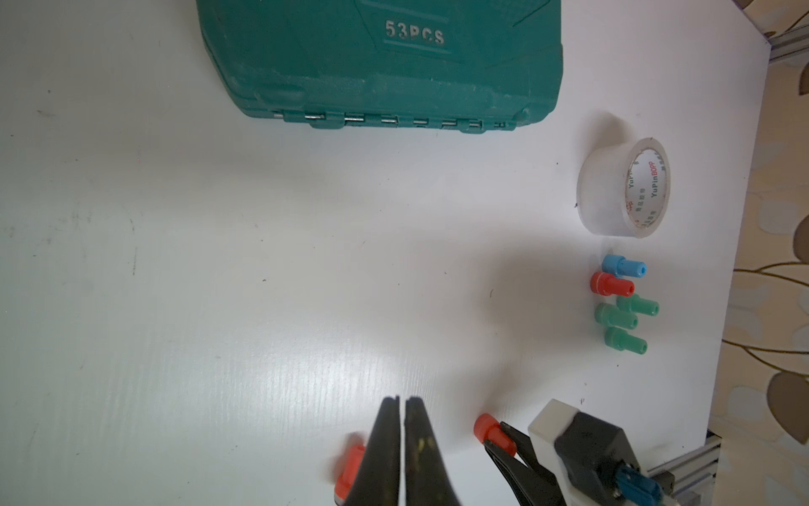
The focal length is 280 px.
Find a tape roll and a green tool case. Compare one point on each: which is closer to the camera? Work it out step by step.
Tape roll: at (625, 178), depth ~ 28.3 cm
Green tool case: at (327, 64), depth ~ 15.0 cm
Compare the depths: 15.0 < 28.3
Closer to the camera: green tool case
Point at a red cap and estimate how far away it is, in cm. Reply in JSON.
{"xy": [605, 285], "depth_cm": 33.5}
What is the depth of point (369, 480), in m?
0.06
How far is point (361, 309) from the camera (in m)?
0.23
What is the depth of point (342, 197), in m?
0.21
